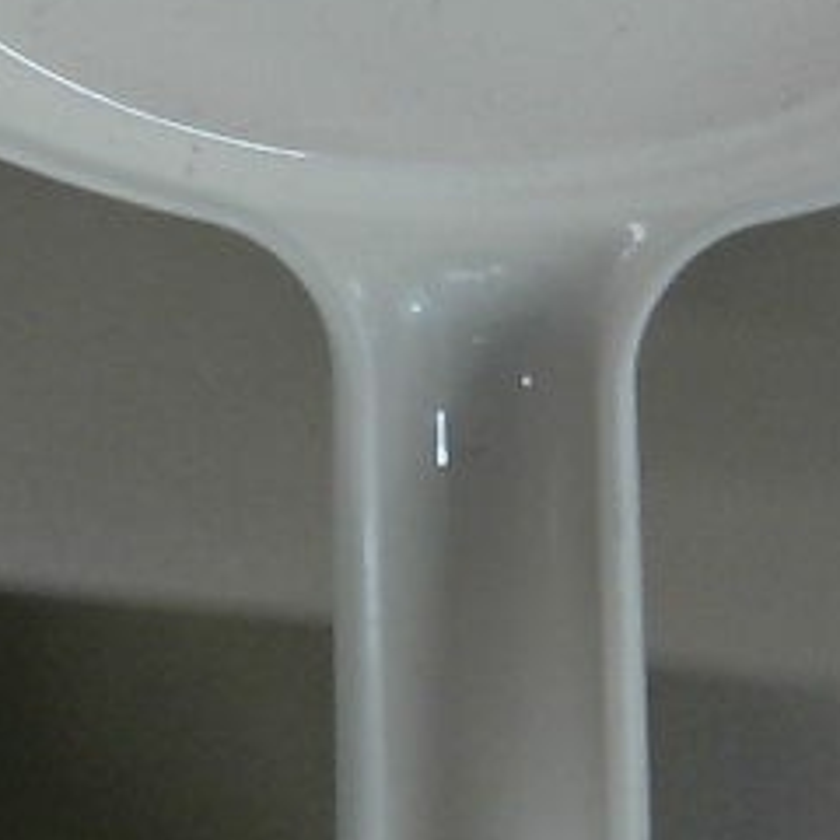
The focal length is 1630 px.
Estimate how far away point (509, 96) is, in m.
0.214
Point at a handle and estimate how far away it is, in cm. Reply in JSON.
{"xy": [488, 467], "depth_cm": 16.2}
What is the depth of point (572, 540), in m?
0.162
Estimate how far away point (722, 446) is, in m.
0.250
